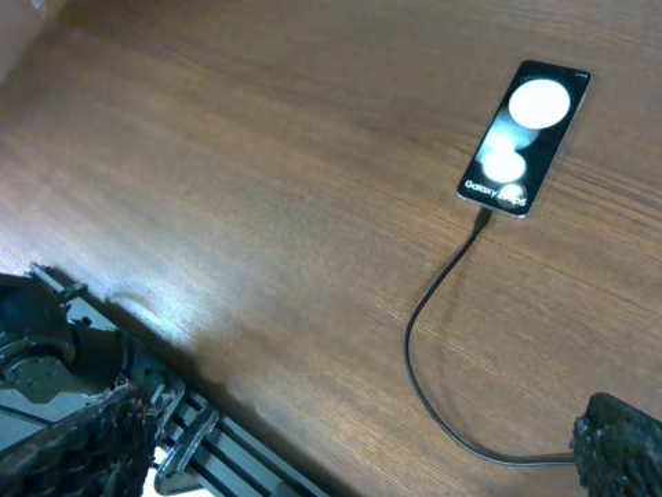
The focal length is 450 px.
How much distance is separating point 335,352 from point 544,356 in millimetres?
182

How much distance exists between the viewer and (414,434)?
370mm

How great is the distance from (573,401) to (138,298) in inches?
17.84

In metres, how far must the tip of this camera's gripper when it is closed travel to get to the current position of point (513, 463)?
0.305

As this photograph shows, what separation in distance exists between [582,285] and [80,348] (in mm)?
439

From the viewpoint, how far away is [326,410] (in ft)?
1.326

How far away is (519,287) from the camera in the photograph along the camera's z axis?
377mm

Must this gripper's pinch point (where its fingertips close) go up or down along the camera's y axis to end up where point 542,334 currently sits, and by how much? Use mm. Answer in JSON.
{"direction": "down", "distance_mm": 37}

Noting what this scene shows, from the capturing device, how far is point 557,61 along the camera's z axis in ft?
1.430

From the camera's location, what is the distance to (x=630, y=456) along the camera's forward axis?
0.240ft

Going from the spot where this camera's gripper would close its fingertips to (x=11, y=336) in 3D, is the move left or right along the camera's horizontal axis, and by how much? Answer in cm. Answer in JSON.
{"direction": "left", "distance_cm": 23.8}

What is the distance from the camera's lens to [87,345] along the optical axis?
42.2 cm

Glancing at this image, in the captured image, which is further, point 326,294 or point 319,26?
point 319,26

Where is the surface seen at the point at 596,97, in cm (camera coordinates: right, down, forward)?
(25.7, -14.6, 40.9)

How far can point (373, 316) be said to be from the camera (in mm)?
417

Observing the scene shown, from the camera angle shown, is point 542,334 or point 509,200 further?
point 509,200

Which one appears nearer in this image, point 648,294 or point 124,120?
point 648,294

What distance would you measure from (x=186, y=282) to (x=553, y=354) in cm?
37.9

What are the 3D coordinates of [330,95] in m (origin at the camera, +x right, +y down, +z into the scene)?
(0.000, -0.179, 0.528)

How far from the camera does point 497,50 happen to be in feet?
1.531

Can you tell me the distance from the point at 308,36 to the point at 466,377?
0.455m

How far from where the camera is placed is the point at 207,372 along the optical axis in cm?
46.1

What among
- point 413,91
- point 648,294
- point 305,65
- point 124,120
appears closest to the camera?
point 648,294

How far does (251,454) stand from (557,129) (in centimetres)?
40.9

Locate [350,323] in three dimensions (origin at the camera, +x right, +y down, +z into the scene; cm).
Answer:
(2.0, 7.1, 42.3)

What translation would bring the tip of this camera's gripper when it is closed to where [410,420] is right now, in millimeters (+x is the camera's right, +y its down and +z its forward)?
(59, 111, 280)

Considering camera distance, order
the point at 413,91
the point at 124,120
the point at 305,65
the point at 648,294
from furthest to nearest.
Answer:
the point at 124,120
the point at 305,65
the point at 413,91
the point at 648,294
